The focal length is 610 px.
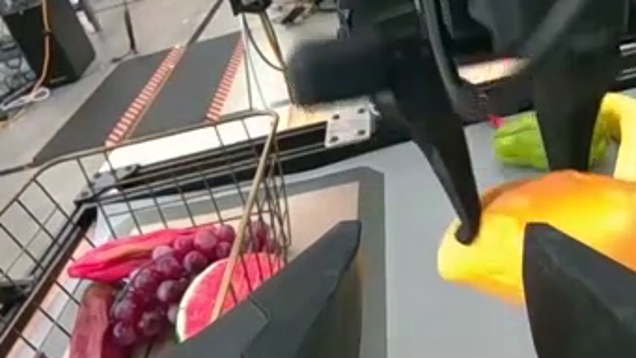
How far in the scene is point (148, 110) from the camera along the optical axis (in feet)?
10.693

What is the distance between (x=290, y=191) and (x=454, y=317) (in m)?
0.251

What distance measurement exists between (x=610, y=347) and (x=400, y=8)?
7.28 inches

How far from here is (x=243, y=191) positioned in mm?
624

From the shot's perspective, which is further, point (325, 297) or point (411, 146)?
point (411, 146)

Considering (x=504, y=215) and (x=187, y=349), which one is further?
(x=504, y=215)

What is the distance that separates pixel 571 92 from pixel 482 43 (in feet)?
0.138

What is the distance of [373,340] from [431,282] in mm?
63

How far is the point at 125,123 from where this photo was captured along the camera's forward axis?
10.518 ft

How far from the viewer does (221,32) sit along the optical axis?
13.130 ft

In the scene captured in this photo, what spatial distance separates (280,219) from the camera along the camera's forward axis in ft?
1.802

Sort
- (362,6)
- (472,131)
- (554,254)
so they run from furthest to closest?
(472,131), (362,6), (554,254)

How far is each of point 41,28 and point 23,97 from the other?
1.494 feet

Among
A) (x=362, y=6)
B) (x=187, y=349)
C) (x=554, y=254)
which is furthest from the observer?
(x=362, y=6)

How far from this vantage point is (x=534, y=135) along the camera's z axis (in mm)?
510

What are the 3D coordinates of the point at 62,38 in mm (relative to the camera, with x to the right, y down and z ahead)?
(-1625, -912, 4030)

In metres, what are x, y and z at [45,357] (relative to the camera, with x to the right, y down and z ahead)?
(-0.209, 0.138, 0.505)

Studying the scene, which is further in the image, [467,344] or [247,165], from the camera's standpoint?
[247,165]

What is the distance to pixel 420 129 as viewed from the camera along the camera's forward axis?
0.245 meters

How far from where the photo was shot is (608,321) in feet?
0.229

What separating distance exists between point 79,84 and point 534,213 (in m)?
4.123

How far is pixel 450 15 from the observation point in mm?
230

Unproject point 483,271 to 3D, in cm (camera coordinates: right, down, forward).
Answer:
(7.6, 4.2, 27.1)
